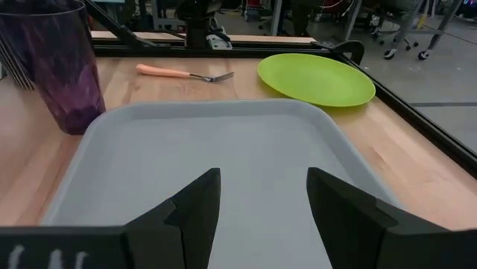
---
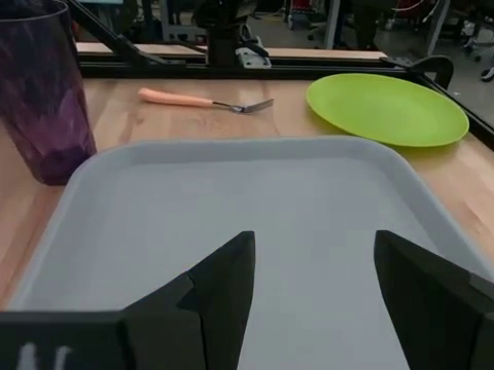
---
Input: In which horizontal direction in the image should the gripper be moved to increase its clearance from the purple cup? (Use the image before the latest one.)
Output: Right
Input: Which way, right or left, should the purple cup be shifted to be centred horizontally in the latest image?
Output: Right
